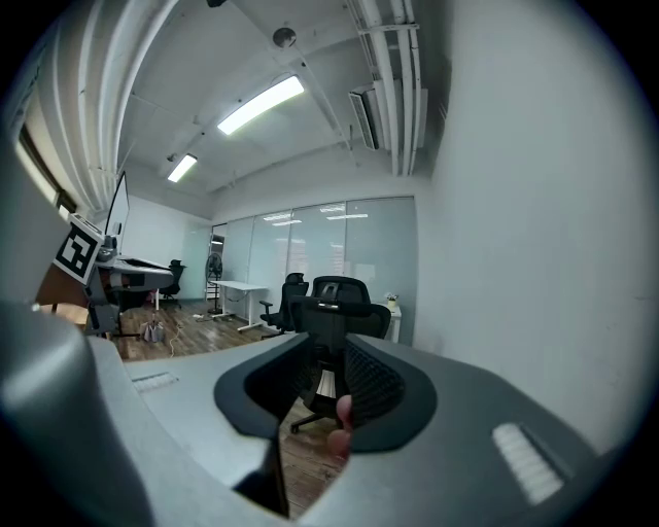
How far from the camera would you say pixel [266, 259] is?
307.7 cm.
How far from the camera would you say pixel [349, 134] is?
216.1 cm.
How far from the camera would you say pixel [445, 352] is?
127.7 cm.
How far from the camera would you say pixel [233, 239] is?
361.5 cm.
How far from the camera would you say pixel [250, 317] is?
272.4 cm.
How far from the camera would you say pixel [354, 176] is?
248.8 cm.
